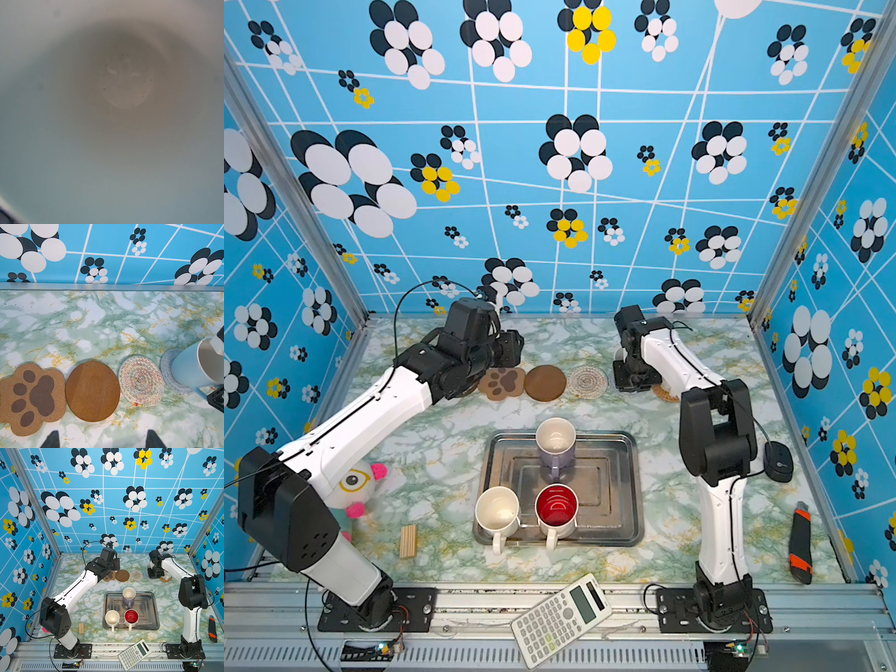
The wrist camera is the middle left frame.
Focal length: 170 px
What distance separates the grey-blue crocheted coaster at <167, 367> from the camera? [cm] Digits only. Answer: 40.7
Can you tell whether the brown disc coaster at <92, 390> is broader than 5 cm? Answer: yes
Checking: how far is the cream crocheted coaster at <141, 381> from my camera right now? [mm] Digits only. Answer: 378
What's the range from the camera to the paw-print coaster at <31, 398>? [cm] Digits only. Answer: 31.6
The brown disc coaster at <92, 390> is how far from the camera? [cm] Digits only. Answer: 34.2
